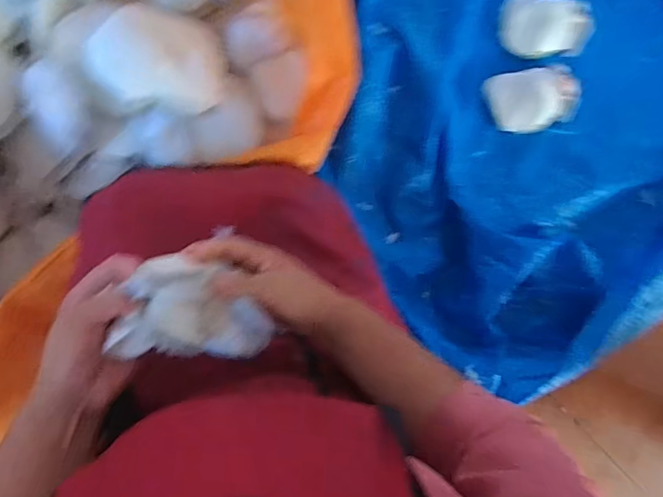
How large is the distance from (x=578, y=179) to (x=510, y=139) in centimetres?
16.7

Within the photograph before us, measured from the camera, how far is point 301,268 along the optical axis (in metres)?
0.407

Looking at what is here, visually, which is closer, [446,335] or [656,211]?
[446,335]

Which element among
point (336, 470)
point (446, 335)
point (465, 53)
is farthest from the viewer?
point (465, 53)

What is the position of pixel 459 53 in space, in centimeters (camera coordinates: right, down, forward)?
(26.3, -40.3, 95.6)

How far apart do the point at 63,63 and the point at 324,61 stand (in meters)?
0.342

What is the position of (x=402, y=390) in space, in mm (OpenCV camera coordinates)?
(62, 126, 384)

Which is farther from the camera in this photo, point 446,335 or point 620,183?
point 620,183

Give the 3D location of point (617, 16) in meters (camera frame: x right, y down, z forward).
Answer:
(0.598, -0.485, 0.994)

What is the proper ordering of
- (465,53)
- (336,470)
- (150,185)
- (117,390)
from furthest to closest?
(465,53) > (150,185) > (117,390) > (336,470)

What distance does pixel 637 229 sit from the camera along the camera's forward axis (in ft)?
3.277

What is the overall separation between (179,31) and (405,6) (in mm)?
551

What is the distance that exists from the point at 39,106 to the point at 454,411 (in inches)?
24.36

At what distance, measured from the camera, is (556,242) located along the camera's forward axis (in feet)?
2.961

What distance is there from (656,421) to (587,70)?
2.615 feet

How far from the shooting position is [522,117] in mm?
973

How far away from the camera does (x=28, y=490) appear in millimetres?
295

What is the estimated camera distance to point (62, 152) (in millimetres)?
601

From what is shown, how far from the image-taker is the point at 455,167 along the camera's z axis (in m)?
0.931

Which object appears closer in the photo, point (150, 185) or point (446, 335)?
point (150, 185)

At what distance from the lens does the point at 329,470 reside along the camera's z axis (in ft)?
0.845

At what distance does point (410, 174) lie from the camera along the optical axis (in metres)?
0.924

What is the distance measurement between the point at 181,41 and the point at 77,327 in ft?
1.379
